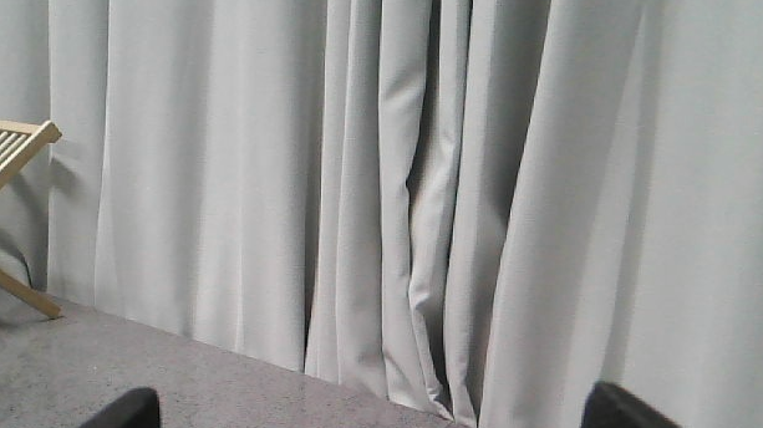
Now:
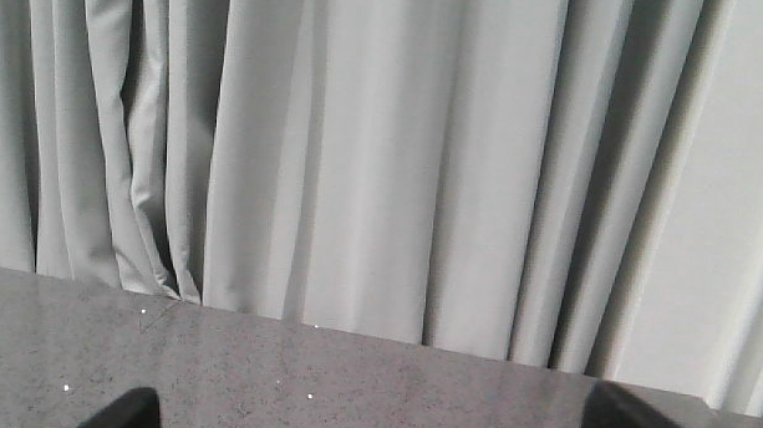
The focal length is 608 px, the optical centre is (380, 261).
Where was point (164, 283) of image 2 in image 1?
[436, 398]
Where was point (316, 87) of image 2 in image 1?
[644, 162]
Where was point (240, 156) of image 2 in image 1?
[540, 249]
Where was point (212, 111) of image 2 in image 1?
[507, 197]
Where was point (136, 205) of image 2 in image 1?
[413, 306]
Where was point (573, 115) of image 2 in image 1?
out of view
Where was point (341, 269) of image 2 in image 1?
[672, 403]
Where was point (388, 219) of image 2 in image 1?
[757, 340]
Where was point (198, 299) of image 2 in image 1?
[474, 422]
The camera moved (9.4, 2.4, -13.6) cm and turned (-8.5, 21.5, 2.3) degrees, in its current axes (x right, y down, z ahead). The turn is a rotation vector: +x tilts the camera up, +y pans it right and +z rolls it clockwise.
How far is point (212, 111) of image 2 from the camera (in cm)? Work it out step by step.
Match in image 1: (507, 197)
Lens distortion: small
Without the rotation = (507, 197) rotated by (8.5, -21.5, -2.3) degrees = (271, 103)
Shift in x = 271 - 212 = 59 px
Pixels from centre = 271 - 380 = -109 px
Depth = (focal length * move right - pixels from centre * move ahead) / shift = (608 * 9.4 - (-109) * (-13.6)) / 59 = (5715.2 - 1482.4) / 59 = 4232.8 / 59 = 71.7 cm
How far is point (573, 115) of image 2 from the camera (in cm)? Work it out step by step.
Match in image 1: out of view, so can't triangulate
Estimated depth ≈ 66.9 cm
